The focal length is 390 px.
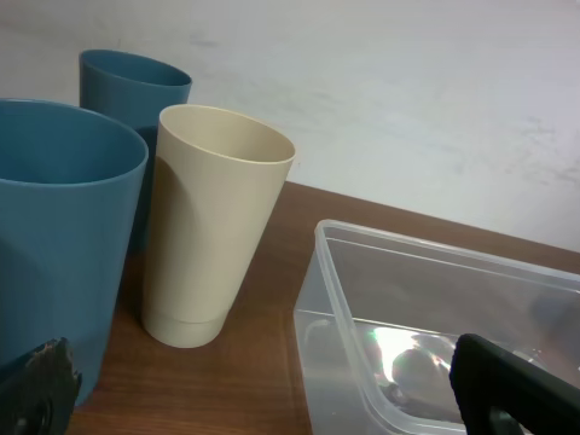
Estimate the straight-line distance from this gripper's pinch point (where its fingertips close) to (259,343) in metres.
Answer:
0.245

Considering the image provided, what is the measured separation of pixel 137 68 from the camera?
0.349 m

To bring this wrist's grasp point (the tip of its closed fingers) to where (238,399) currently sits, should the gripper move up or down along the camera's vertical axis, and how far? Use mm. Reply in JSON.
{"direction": "down", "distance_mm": 96}

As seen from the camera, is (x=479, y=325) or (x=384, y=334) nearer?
(x=384, y=334)

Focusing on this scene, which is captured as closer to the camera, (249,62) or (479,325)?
(479,325)

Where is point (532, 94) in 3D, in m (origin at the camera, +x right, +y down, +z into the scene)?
(0.369, -0.188, 0.617)

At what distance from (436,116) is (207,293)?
49.8 centimetres

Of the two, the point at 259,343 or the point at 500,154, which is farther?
the point at 500,154

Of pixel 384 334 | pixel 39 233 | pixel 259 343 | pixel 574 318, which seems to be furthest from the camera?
pixel 574 318

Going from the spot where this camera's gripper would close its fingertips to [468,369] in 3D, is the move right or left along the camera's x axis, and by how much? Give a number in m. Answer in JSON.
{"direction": "right", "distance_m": 0.047}

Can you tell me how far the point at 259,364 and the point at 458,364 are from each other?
0.781 feet

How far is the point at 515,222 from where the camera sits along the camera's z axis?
74.4 centimetres

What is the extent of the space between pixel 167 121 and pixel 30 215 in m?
0.117

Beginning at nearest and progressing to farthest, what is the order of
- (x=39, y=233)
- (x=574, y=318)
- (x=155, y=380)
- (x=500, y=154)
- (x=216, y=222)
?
(x=39, y=233) < (x=216, y=222) < (x=155, y=380) < (x=574, y=318) < (x=500, y=154)

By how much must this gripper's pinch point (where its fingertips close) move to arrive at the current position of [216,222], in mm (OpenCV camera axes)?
(-38, -31, 138)

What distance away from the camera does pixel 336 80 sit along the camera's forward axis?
0.575m

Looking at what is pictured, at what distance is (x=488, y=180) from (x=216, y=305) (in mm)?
581

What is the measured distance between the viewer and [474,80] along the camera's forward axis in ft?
1.955

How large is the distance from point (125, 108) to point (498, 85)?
0.551m

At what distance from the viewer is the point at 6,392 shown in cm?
6.7

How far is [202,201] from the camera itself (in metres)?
0.225

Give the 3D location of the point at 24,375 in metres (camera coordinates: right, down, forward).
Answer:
(-0.051, 0.031, 0.072)

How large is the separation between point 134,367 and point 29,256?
0.150m

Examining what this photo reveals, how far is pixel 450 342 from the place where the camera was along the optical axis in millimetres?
414

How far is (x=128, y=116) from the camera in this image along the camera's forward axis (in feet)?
0.954

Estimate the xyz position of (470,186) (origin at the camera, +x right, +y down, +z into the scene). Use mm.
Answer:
(310, -53, 693)

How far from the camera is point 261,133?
29.1 centimetres
